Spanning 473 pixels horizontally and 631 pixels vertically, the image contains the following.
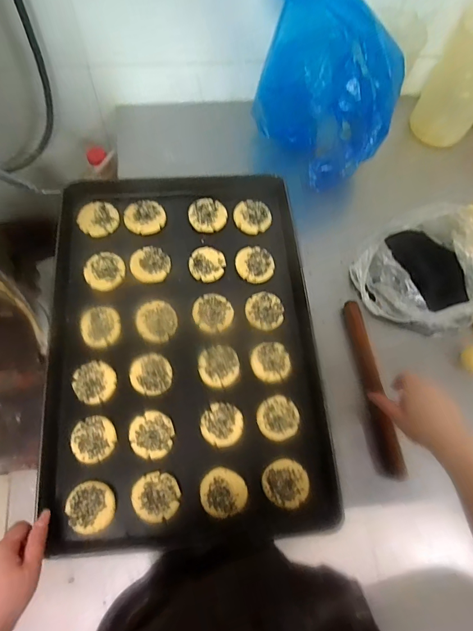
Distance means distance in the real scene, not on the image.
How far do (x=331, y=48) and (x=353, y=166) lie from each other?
0.193 m

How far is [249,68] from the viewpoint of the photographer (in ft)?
2.720

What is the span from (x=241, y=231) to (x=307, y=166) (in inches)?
7.66

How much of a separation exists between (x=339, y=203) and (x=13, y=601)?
78.3cm

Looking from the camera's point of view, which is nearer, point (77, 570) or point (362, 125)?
point (362, 125)

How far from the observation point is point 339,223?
0.784m

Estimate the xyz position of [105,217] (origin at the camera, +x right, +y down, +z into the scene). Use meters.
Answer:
(-0.230, -0.168, 0.689)

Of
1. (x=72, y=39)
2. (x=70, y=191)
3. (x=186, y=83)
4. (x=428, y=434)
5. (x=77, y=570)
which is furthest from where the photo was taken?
(x=77, y=570)

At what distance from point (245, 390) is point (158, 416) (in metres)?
0.134

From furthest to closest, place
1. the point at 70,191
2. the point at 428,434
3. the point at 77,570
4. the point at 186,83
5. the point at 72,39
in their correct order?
the point at 77,570 > the point at 186,83 > the point at 72,39 > the point at 70,191 > the point at 428,434

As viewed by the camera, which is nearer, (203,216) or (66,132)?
(203,216)

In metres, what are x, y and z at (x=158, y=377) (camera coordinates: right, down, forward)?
(-0.116, 0.094, 0.563)

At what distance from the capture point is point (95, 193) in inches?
27.40

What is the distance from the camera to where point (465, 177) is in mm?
865

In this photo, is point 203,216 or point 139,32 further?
point 139,32

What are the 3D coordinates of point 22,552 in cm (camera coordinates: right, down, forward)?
(-24.5, 27.2, 41.1)

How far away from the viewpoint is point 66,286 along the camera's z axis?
2.074ft

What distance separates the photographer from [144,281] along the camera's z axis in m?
0.638

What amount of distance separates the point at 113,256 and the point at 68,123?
0.435 meters

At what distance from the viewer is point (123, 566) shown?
1.136 m

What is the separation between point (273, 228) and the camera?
0.707 meters

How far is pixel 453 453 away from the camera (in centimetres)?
45.2

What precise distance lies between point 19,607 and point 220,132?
841 millimetres
